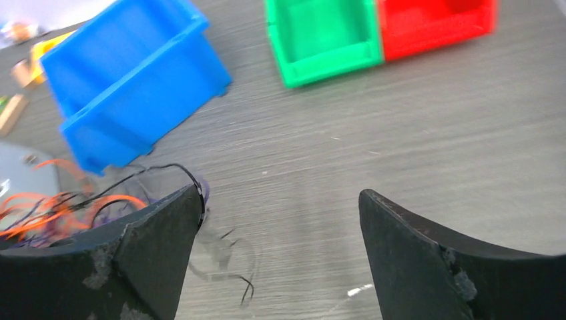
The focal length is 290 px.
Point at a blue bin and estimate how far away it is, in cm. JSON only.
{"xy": [136, 70], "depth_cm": 31.7}
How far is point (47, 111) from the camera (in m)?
0.514
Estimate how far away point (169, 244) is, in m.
0.110
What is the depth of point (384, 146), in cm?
32.8
